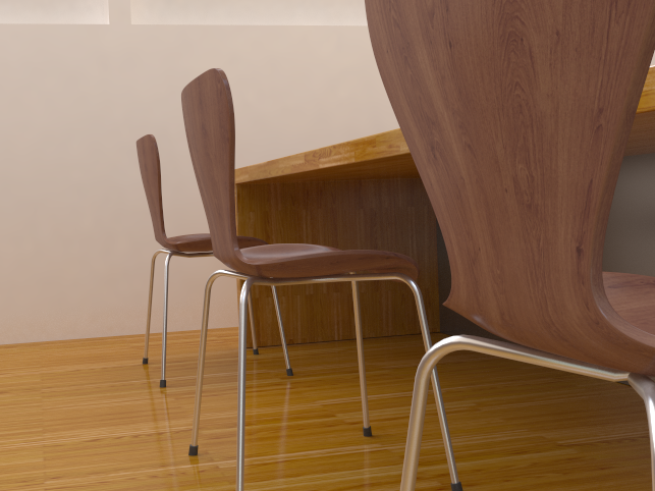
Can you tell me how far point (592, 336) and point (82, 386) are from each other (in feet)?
6.97

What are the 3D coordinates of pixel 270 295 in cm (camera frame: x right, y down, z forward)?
(-20, 17, 307)

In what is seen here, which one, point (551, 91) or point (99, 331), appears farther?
point (99, 331)

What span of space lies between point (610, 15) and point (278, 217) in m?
2.62

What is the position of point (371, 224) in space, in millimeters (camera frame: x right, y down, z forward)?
(151, -73, 3178)

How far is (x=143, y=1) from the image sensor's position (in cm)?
369

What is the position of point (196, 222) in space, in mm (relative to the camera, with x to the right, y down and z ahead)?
(-523, -91, 3566)

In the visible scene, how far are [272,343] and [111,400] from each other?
892 mm

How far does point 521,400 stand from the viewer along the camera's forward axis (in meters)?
2.13

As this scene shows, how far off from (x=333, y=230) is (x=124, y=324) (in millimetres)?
958

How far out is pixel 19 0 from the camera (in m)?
3.54

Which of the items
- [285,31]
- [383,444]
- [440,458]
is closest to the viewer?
[440,458]

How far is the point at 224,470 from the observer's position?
5.35 feet

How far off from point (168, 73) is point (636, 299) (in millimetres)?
2938

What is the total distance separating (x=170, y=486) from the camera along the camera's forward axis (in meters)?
1.54

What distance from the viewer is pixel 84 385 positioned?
2.48m

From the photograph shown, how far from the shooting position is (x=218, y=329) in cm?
357

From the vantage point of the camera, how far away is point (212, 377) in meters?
2.54

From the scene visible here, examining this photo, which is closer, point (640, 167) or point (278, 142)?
point (640, 167)

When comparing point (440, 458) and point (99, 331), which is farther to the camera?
point (99, 331)

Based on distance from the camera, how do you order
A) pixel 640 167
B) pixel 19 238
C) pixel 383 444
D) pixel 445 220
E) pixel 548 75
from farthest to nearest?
pixel 19 238
pixel 640 167
pixel 383 444
pixel 445 220
pixel 548 75

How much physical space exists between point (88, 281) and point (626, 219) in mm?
2048

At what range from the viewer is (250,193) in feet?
9.97
